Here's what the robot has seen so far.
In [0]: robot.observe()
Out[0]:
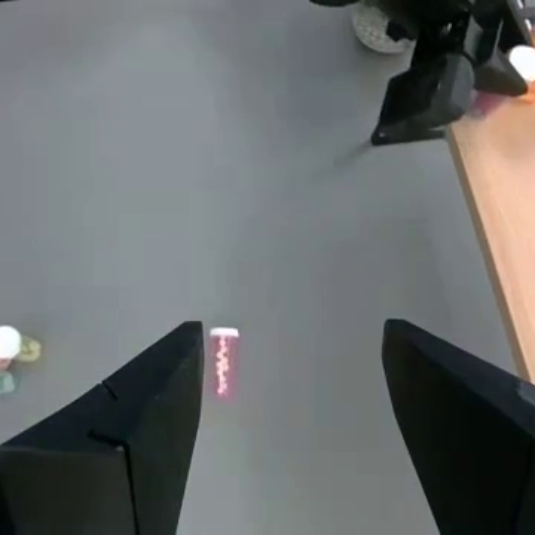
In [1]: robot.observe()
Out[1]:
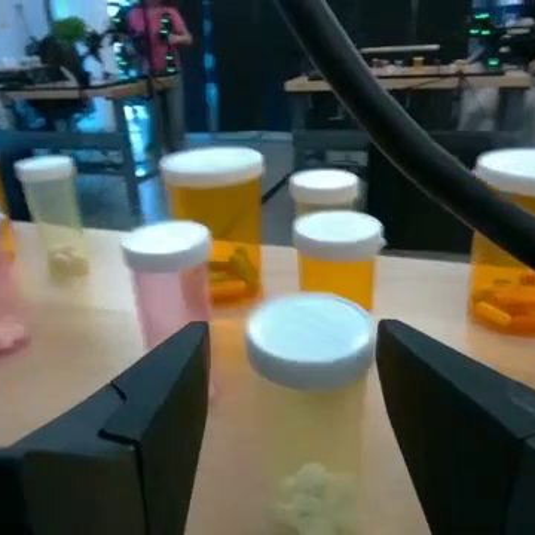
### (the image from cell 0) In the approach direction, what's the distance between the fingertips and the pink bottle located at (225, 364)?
Ignoring sideways offset, the pink bottle located at (225, 364) is ahead of the fingertips along the gripper's axis by 11.7 inches.

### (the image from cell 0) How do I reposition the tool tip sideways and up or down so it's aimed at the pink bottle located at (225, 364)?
The in-plane displacement between the gripper axis and the pink bottle located at (225, 364) amounts to 1.6 inches to the left and 7.5 inches down.

